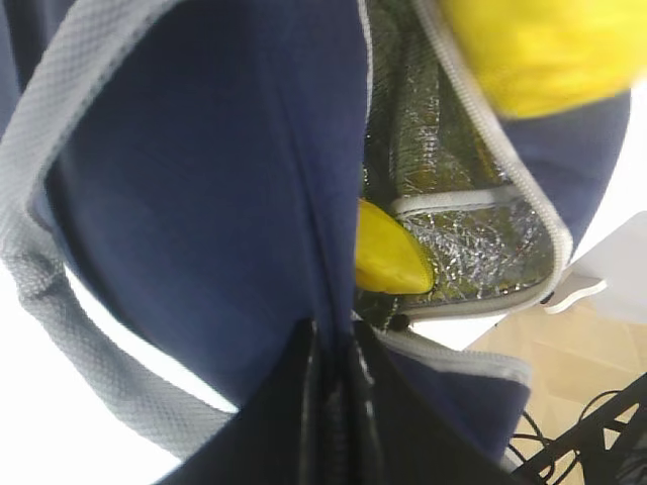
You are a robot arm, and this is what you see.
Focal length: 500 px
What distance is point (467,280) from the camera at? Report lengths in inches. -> 8.6 in
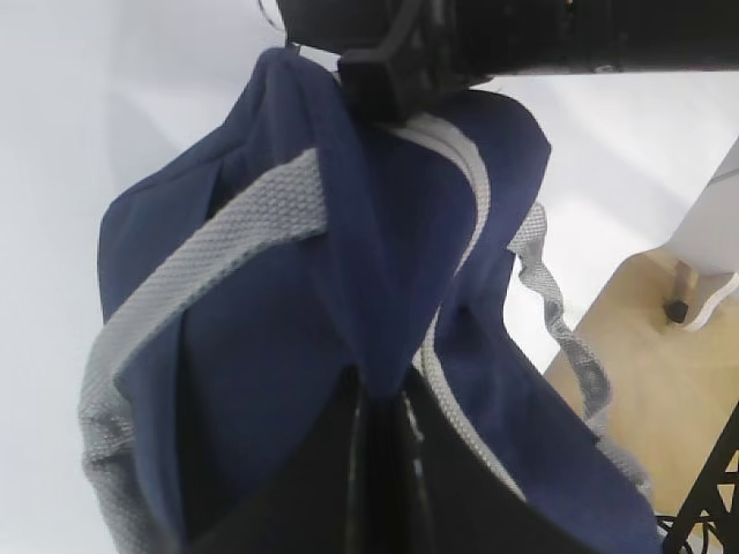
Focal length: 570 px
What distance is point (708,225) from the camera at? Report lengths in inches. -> 48.2 in
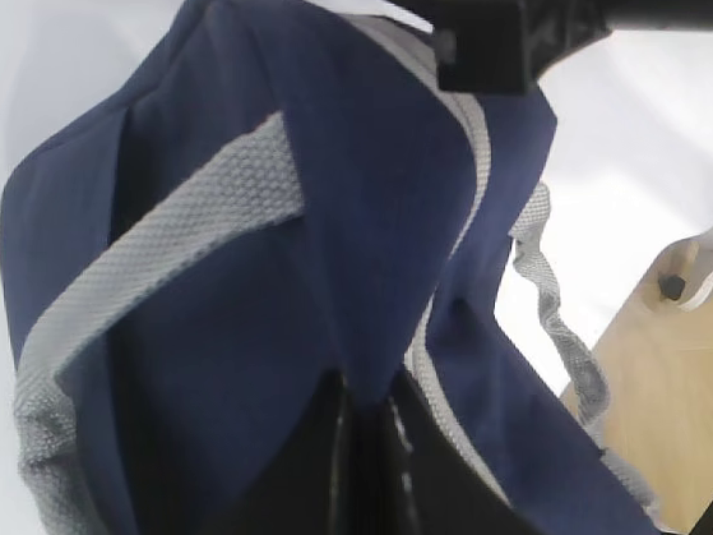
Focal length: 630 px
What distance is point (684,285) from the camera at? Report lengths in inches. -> 54.6 in
